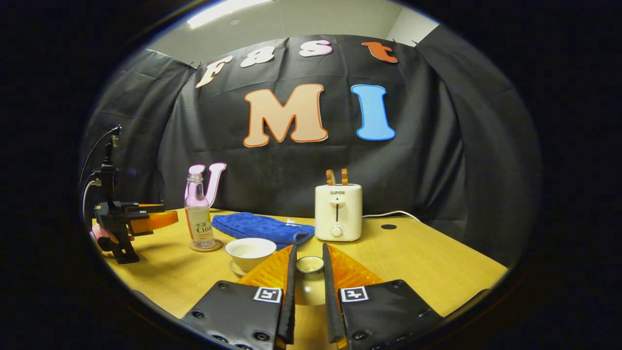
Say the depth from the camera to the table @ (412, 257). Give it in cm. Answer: 24.6cm
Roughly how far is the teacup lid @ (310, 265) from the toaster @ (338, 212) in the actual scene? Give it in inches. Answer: 11.3in
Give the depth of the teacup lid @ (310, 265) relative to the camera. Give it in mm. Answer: 114mm
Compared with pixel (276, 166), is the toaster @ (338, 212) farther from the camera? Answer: no
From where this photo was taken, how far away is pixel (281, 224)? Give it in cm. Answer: 48.6cm
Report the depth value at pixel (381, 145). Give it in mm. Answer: 603mm
